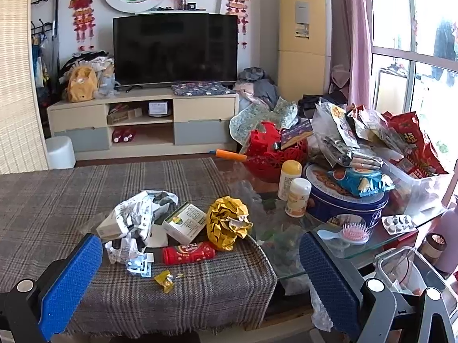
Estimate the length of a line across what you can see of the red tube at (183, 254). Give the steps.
Actual span: about 9.3 cm
Edge pixels: (163, 257), (215, 250)
Span in the image = sqrt((215 - 163)^2 + (257 - 250)^2) = 52 px
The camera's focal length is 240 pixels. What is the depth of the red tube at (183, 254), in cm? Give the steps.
Depth = focal length * actual span / span in the image = 240 * 9.3 / 52 = 42.9 cm
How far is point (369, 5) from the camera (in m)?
1.315
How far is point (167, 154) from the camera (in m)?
1.845
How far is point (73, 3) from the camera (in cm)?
163.5
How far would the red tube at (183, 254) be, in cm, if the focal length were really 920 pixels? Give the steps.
Depth = focal length * actual span / span in the image = 920 * 9.3 / 52 = 164.5 cm
